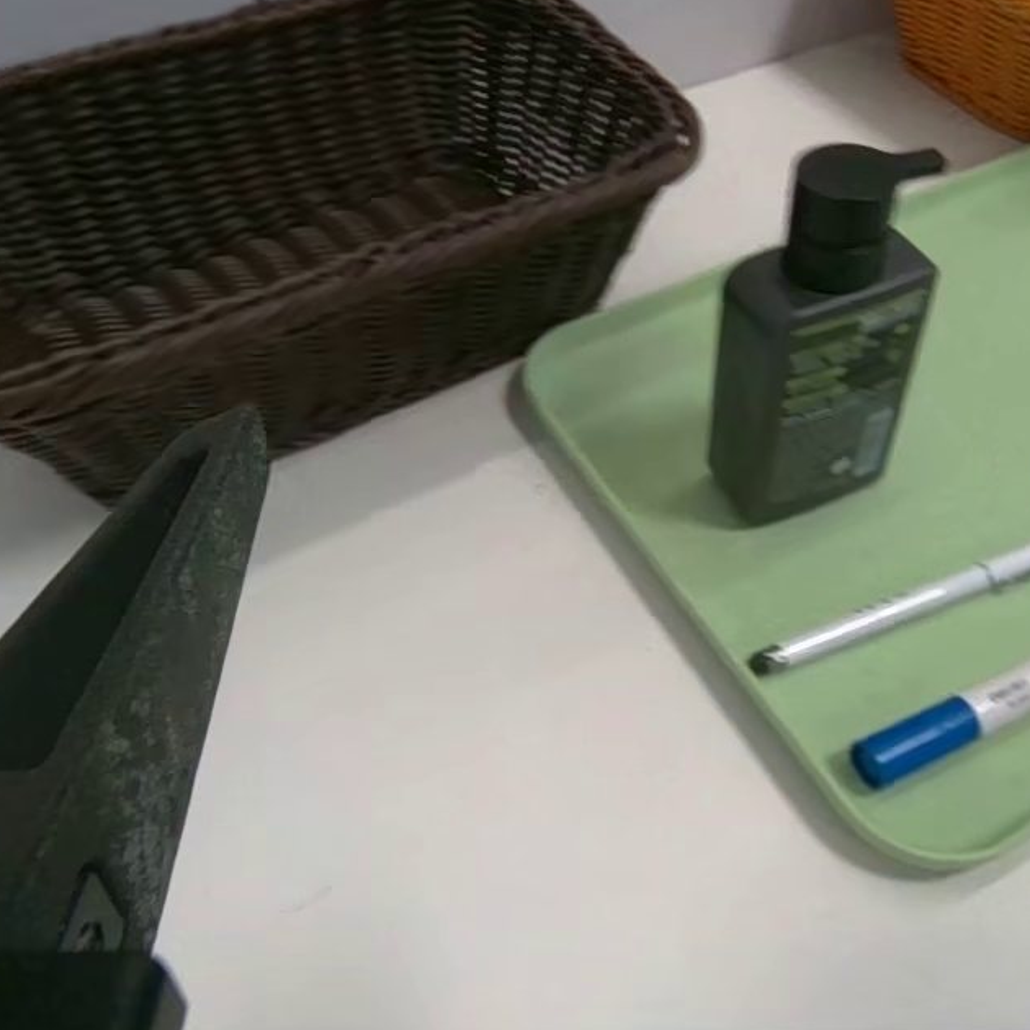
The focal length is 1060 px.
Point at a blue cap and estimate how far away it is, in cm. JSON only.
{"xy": [940, 731], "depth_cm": 31.9}
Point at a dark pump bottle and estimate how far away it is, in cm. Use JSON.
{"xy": [823, 314], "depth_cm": 32.1}
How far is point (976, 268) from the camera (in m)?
0.49
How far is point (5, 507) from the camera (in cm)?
41.2
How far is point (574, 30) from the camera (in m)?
0.45
